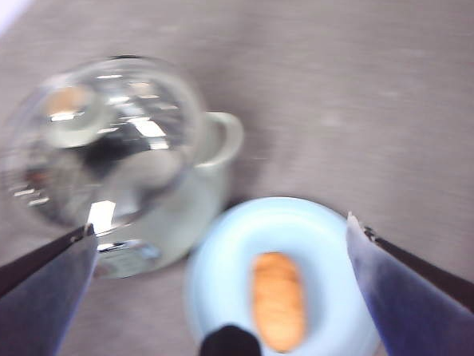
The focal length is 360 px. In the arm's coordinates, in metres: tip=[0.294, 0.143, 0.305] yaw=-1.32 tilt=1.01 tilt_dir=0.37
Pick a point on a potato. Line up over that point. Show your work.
Potato: pixel (278, 298)
Going straight down, the gripper lands at: (277, 354)
Error right in the image ~ 0.020 m
Error up in the image ~ -0.035 m, after correcting for the viewing angle (in raw pixels, the point is above the landing spot)
Image right, in the arm's axes = (cos(yaw), sin(yaw)) = (cos(-1.32), sin(-1.32)) = (0.248, -0.969)
Image up, in the arm's axes = (-sin(yaw), cos(yaw)) = (0.969, 0.248)
Move = error right * image right + error up * image up = 0.020 * (0.248, -0.969) + (-0.035) * (0.969, 0.248) = (-0.029, -0.028) m
New position = tip + move = (0.294, 0.143) + (-0.029, -0.028) = (0.265, 0.115) m
Length of the move = sqrt((-0.029)**2 + (-0.028)**2) = 0.040 m
Lined up before the move (within 0.02 m)? 0.040 >= 0.02, so no
